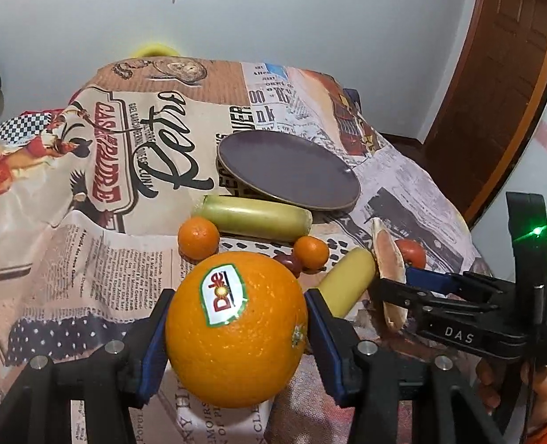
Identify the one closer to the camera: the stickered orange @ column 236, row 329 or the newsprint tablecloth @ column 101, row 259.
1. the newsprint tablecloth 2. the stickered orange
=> 2
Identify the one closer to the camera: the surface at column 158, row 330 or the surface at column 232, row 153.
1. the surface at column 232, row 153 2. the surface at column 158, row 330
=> 2
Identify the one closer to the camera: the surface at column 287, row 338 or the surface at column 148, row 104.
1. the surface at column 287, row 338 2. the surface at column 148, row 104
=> 1
